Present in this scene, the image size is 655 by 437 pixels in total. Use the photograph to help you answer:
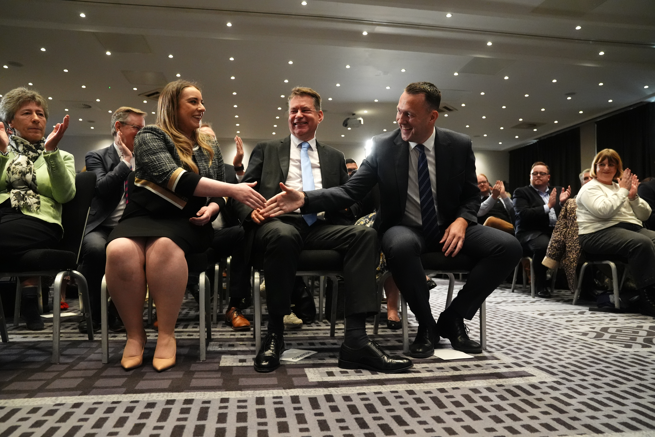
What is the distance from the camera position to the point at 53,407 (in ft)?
3.98

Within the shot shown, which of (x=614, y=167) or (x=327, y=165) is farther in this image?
(x=614, y=167)

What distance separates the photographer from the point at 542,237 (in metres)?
3.96

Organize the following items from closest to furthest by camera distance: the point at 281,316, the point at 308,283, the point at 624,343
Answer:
the point at 281,316
the point at 624,343
the point at 308,283

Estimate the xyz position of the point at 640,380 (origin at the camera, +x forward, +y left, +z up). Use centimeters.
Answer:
(151, -114, -59)

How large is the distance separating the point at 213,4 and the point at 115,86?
409 cm

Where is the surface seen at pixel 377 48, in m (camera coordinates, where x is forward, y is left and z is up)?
(6.89, -0.82, 2.81)

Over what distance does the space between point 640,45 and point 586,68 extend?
0.84 meters

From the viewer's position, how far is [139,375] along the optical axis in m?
1.50

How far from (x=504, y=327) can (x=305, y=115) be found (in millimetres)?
1680

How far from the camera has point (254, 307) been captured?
1709 mm

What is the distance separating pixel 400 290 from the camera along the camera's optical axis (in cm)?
180

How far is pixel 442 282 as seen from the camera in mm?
5242

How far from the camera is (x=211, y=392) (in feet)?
4.39

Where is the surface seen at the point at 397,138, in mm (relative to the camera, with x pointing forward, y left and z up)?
(2057, -348, 396)

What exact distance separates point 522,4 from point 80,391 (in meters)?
6.67

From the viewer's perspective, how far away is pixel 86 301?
6.40 ft

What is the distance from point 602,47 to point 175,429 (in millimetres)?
8512

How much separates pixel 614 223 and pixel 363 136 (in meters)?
10.7

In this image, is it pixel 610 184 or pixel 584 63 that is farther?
pixel 584 63

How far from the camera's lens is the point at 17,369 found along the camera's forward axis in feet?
5.11

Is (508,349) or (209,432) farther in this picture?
(508,349)

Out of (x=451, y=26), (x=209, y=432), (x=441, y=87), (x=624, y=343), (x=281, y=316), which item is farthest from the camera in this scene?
(x=441, y=87)
